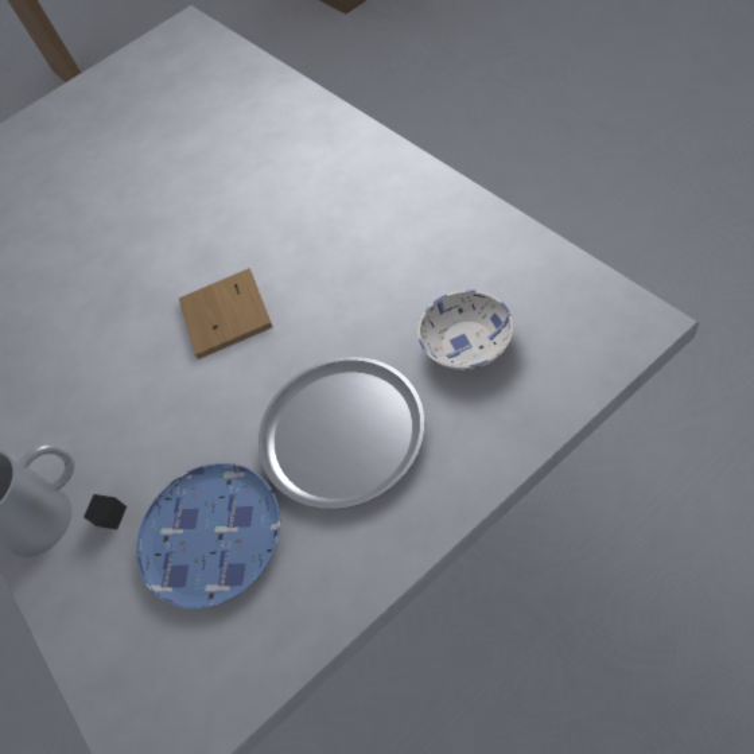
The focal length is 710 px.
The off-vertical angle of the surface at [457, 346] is 90 deg.
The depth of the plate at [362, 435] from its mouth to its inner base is 0.9 cm.
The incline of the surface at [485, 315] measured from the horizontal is 40 deg.
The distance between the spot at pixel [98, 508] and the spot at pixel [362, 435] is 27.9 cm.
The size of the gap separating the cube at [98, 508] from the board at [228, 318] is 18.8 cm.
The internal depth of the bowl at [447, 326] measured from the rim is 2.6 cm.
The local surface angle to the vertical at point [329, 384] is 90 deg.
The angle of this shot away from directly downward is 34 deg.
